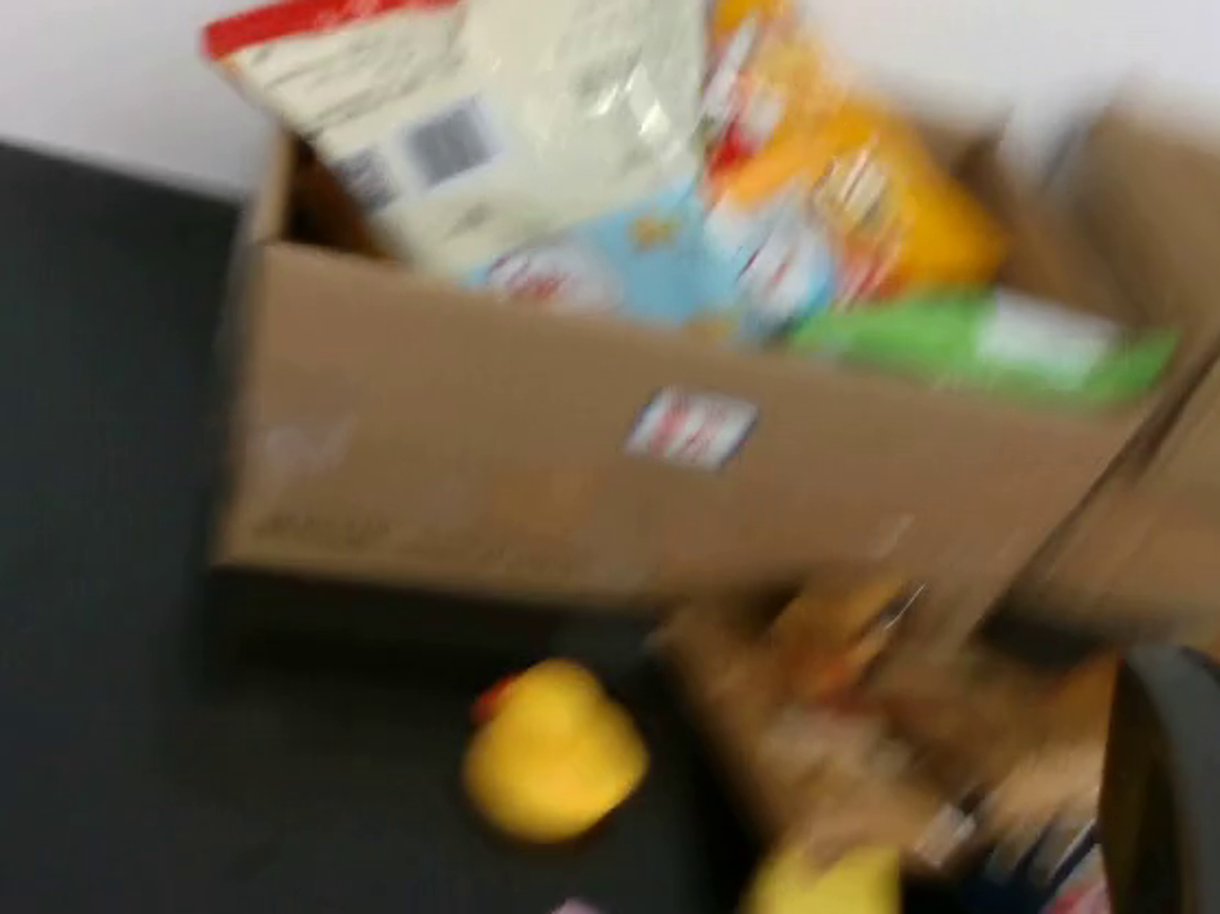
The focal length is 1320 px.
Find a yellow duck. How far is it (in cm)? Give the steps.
Position in the image: (555, 759)
Edge pixels: (489, 692), (603, 817)
Size in pixels = sqrt((603 - 489)^2 + (817 - 692)^2) = 169 px
Physical size ≈ 5.8 cm
Depth = focal length * physical size / size in pixels = 1320 * 5.8 / 169 = 45.3 cm
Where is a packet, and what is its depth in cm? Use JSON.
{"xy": [506, 102], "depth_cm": 39.3}
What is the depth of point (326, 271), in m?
0.367
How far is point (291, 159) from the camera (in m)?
0.411
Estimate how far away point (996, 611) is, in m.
0.566
